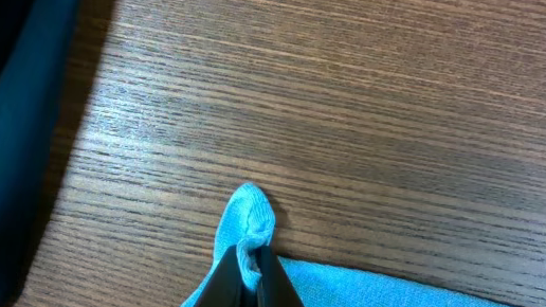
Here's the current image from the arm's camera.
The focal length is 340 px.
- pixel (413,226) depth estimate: 0.11 meters
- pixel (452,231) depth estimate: 0.11 meters
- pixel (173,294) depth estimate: 0.10 meters
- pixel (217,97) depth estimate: 0.11 meters
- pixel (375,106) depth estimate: 0.11 meters
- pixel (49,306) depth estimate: 0.10 meters
